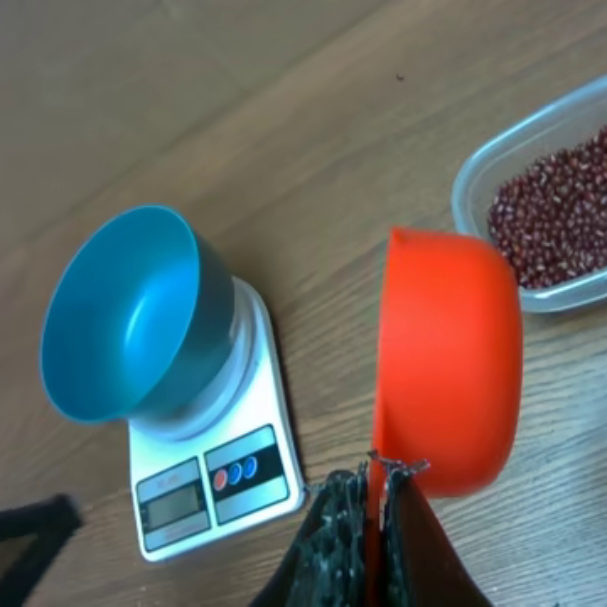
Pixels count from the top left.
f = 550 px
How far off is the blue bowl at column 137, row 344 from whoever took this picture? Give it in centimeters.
46.6
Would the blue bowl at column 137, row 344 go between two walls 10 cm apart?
No.
